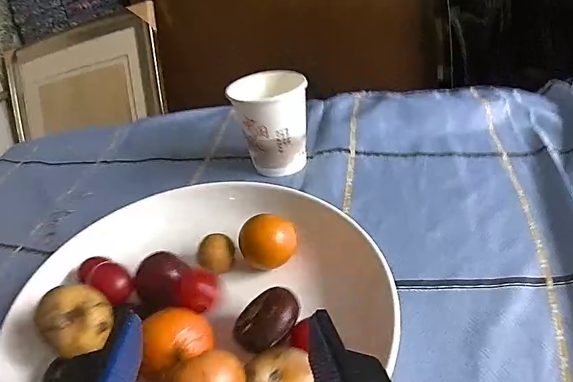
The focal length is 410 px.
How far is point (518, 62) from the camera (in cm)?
83.1
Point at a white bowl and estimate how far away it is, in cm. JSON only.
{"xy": [336, 272], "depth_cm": 25.5}
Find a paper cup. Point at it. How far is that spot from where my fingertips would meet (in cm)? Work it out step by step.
Where the fingertips would meet: pixel (230, 329), depth ≈ 12.9 cm
Paper cup: pixel (265, 100), depth ≈ 33.3 cm
Forward = object depth - fingertip depth = 33.3 - 12.9 = 20.4 cm
Right of the fingertips ≈ 3.2 cm
Down from the fingertips ≈ -13.4 cm
Total distance = √(forward² + right² + down²) = √(20.4² + 3.2² + (-13.4)²) = 24.6 cm
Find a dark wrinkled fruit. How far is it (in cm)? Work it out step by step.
Pixel: (262, 325)
Edges: (241, 346), (293, 295)
Apparent span = √((293 - 241)² + (346 - 295)²) = 73 px
Actual span ≈ 4.0 cm
Distance = focal length × actual span / apparent span = 410 × 4.0 / 73 = 22.5 cm
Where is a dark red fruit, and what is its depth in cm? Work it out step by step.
Pixel: (196, 284)
Edges: (179, 283), (216, 296)
Apparent span = √((216 - 179)² + (296 - 283)²) = 39 px
Actual span ≈ 2.5 cm
Distance = focal length × actual span / apparent span = 410 × 2.5 / 39 = 26.3 cm
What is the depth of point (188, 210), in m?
0.331
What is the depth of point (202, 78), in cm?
123.6
